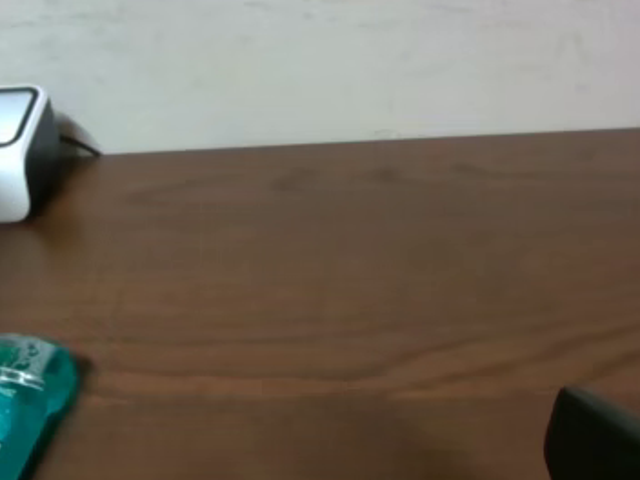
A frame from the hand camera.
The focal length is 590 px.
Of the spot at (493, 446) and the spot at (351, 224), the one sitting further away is the spot at (351, 224).
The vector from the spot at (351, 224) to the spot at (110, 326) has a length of 19.8 cm.
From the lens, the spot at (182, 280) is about 40.1 cm away.
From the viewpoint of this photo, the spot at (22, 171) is 44.9 cm away.
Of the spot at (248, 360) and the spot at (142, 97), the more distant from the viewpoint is the spot at (142, 97).
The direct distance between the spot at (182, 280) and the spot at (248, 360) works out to 9.4 cm.
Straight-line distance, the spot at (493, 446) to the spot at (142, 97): 44.3 cm.
